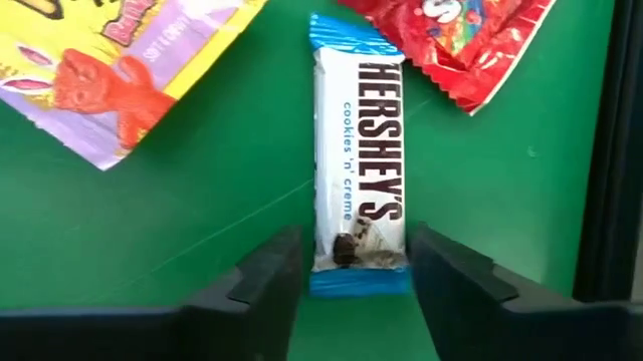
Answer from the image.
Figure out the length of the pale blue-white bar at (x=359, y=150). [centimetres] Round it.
8 centimeters
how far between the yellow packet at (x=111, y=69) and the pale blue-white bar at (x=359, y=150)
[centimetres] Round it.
7 centimeters
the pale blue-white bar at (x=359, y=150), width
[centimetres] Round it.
3 centimeters
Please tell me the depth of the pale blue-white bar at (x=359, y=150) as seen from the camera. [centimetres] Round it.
10 centimeters
